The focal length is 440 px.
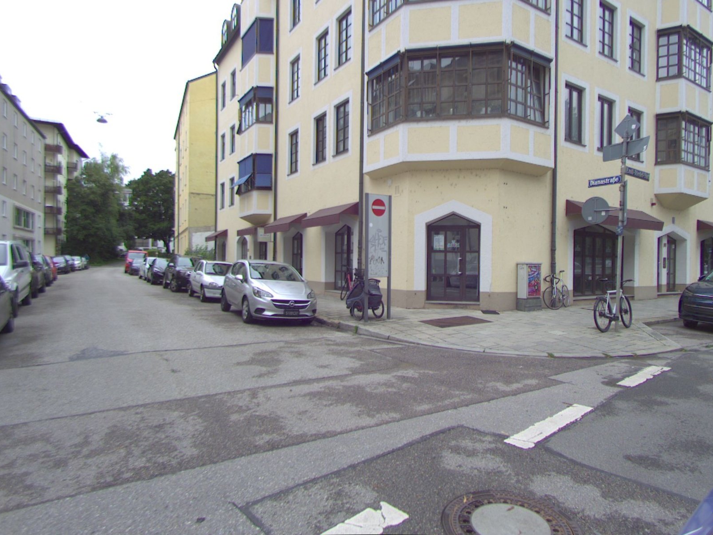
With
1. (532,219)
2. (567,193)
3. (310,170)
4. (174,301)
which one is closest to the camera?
(532,219)

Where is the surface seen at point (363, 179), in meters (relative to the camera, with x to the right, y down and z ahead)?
(0.25, -2.80, 14.66)

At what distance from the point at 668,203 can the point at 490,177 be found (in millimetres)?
10032

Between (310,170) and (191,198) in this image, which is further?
(191,198)

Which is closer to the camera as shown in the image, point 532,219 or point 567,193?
point 532,219

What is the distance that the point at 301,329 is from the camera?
971cm

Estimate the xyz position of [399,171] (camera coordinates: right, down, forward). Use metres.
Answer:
(1.26, -2.73, 13.02)

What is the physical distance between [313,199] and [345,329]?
9082 mm

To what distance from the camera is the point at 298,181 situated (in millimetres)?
19373

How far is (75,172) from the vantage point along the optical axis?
78.6m

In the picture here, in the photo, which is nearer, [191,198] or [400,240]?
[400,240]

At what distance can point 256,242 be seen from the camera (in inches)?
969

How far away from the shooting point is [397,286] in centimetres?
1307

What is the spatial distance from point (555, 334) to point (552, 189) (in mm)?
5790

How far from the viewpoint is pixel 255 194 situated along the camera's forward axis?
22122 millimetres

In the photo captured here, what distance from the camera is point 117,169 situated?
7692 centimetres

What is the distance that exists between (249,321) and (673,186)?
16337 millimetres

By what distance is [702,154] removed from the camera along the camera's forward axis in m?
17.2

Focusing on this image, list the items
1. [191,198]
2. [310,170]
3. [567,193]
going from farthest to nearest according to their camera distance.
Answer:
1. [191,198]
2. [310,170]
3. [567,193]

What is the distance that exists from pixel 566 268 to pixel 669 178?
278 inches

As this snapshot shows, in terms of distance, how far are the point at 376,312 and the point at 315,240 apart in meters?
7.59

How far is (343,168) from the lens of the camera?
52.3 feet

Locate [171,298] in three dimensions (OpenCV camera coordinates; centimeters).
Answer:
(-659, 104, 1615)
